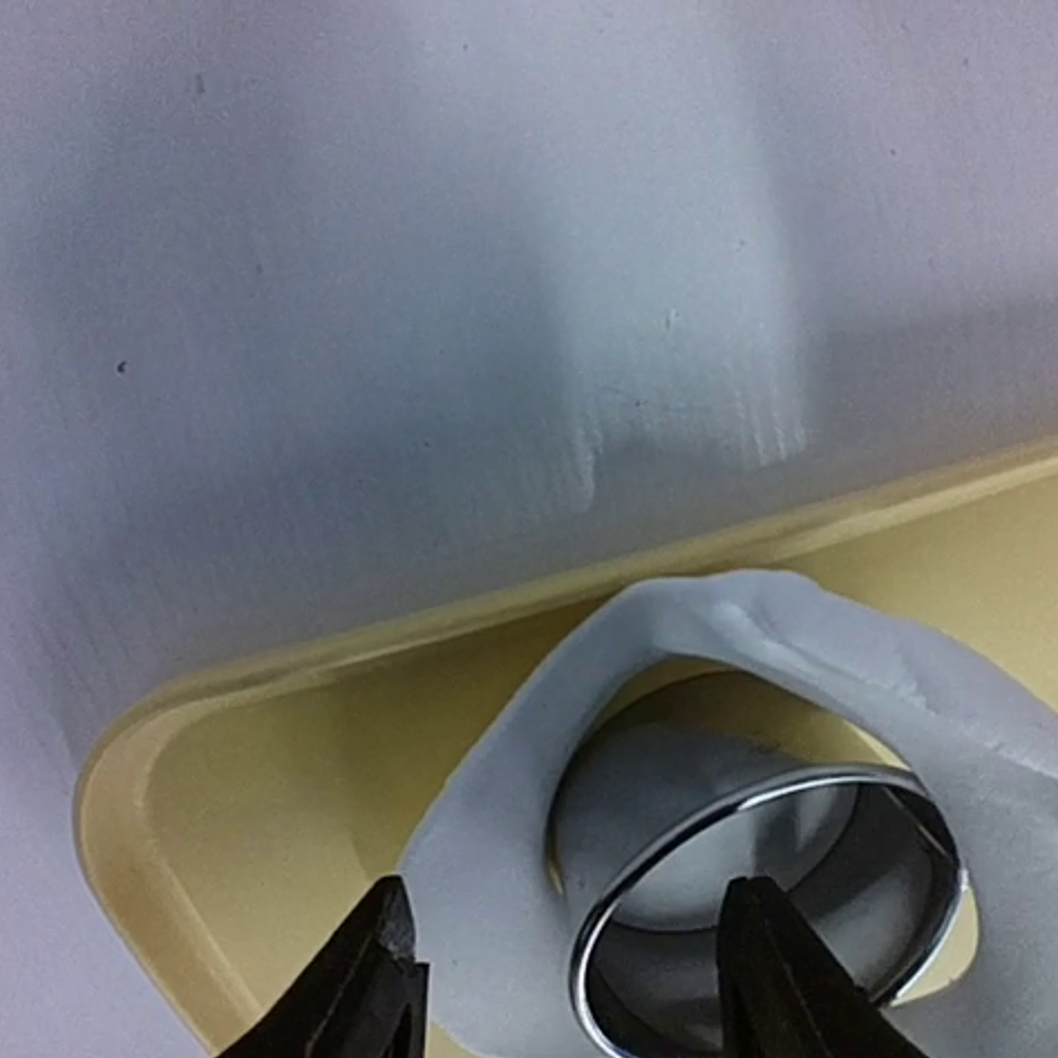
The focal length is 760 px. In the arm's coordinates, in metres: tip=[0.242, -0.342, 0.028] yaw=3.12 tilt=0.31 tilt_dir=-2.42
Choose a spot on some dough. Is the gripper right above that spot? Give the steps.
Dough: at (1007, 716)
Going straight down, the gripper lands at: (587, 908)
Gap right in the image ~ 0.043 m
Gap up in the image ~ 0.033 m
Image right, in the arm's axes = (cos(yaw), sin(yaw)) = (cos(3.12), sin(3.12)) = (-1.000, 0.022)
Image up, in the arm's axes = (-sin(yaw), cos(yaw)) = (-0.022, -1.000)
Move = gap right * image right + gap up * image up = 0.043 * (-1.000, 0.022) + 0.033 * (-0.022, -1.000) = (-0.044, -0.032) m
Target = tip + move = (0.242, -0.342) + (-0.044, -0.032) = (0.198, -0.374) m
Length of the move = sqrt((-0.044)**2 + (-0.032)**2) = 0.054 m
Lined up (within 0.02 m)? 0.054 >= 0.02, so no
